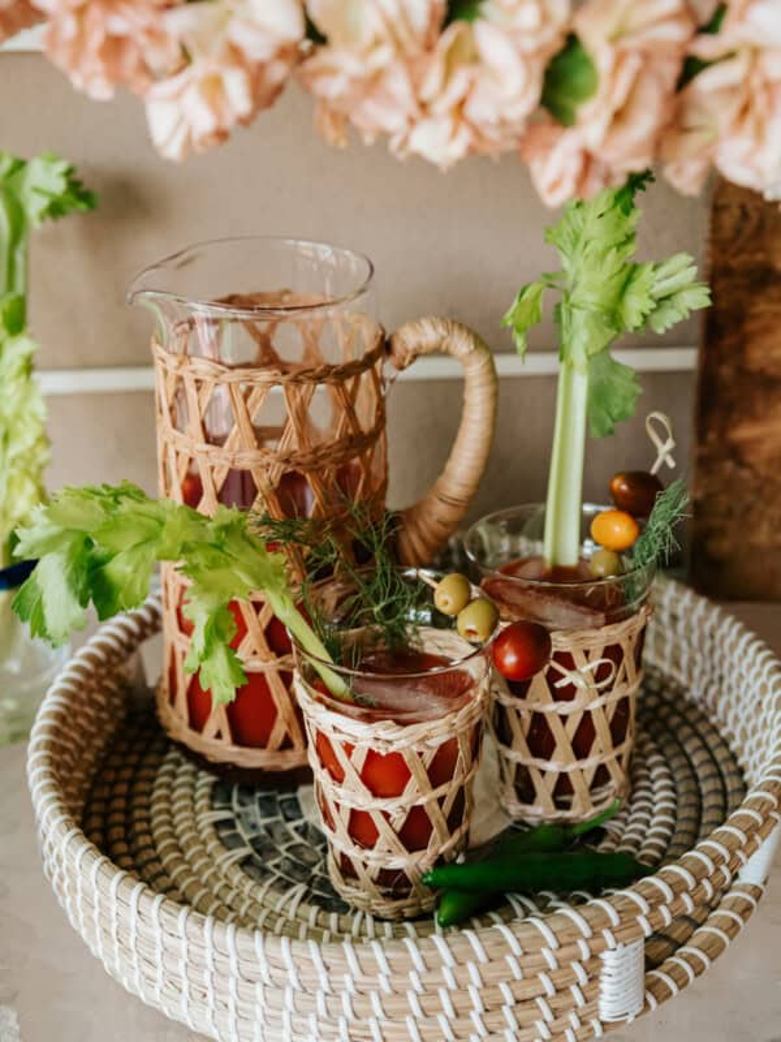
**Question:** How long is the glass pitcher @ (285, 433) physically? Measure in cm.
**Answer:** around 22.0 cm

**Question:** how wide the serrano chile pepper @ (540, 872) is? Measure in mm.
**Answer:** Roughly 13 mm.

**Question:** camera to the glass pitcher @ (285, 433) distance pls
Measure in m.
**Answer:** It's roughly 0.716 m from the lens.

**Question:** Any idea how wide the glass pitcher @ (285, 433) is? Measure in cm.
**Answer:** I'd put it at 13.8 cm.

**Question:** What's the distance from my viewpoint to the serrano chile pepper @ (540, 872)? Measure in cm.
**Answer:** Maybe 69.6 cm.

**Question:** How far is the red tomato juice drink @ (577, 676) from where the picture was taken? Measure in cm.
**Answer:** The red tomato juice drink @ (577, 676) sits about 71.3 cm away.

